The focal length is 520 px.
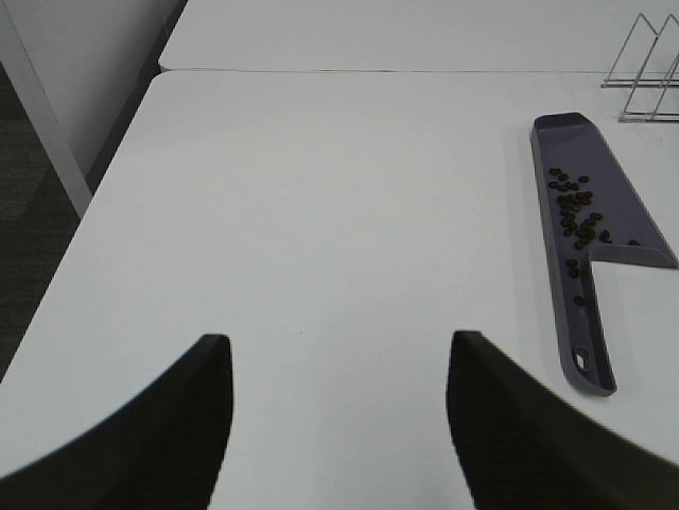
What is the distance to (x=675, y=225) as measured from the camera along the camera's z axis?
19.68 inches

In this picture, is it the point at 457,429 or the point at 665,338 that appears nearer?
the point at 457,429

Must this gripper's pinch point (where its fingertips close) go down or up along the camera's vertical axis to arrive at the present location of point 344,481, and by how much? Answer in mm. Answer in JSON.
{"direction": "down", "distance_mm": 135}

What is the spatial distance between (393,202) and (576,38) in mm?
406

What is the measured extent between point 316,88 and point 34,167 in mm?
1305

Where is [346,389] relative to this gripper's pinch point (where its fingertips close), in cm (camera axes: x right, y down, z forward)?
(0.7, 8.6, 27.3)

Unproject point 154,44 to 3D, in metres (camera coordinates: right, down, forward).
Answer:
(-0.286, -0.293, 0.825)

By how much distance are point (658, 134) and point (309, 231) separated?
40.7 centimetres

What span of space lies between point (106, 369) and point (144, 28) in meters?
0.571

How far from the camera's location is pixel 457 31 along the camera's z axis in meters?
0.732

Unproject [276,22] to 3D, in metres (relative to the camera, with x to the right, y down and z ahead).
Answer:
(-0.087, -0.297, 0.749)

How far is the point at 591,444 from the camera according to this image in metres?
0.075

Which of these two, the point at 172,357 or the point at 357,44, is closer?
the point at 172,357

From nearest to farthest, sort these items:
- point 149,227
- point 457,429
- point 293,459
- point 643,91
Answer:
1. point 457,429
2. point 293,459
3. point 149,227
4. point 643,91

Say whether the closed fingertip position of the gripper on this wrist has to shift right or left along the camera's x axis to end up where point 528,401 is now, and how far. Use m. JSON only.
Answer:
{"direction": "right", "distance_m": 0.032}

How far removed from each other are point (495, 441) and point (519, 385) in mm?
11

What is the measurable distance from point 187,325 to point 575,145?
440 mm

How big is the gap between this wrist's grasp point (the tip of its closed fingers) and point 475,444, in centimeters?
3.4

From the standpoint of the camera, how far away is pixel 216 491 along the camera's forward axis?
1.140ft

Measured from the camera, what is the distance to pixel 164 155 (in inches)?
22.26

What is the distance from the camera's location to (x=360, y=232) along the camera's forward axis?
1.624ft

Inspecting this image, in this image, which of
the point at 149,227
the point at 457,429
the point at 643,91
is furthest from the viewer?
the point at 643,91

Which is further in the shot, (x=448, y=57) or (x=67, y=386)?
(x=448, y=57)

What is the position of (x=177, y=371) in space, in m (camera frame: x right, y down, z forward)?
(-0.030, 0.026, 0.097)

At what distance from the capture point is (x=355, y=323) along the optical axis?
16.95 inches

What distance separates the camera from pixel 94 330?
42.7cm

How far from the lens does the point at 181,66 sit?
26.68 inches
